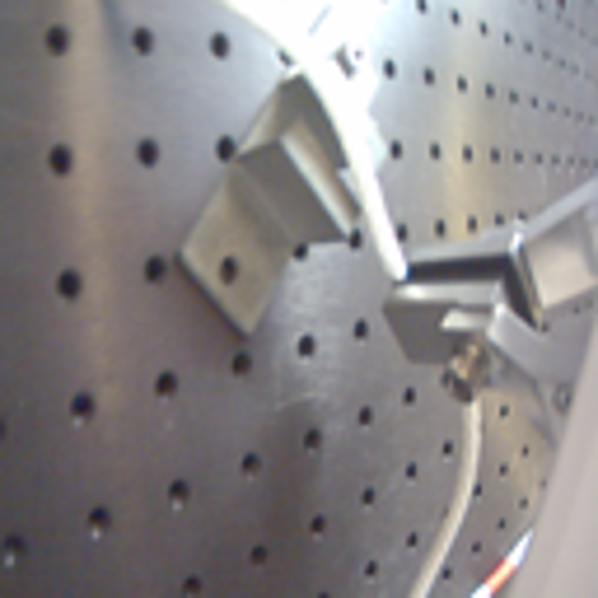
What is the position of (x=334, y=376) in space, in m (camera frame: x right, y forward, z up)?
(0.011, 0.171, -0.019)

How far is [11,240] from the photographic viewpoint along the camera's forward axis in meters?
0.11

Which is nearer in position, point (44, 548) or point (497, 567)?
point (44, 548)

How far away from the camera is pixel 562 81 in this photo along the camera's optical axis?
27.9cm

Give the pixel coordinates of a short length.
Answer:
[474, 455]

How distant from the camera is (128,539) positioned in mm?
129

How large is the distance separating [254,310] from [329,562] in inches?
3.13

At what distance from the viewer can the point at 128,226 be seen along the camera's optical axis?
12.7cm

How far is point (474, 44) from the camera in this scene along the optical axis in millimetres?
217

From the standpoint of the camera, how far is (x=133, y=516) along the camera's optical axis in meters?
0.13

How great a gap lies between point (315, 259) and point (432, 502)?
0.339ft

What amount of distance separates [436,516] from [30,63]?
0.671 feet

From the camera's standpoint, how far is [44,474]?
11.5 centimetres

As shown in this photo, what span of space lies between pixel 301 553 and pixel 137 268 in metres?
0.09

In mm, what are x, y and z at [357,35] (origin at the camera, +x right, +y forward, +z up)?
(20, 172, 75)

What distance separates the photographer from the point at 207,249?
0.451 ft

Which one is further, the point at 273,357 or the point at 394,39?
the point at 394,39
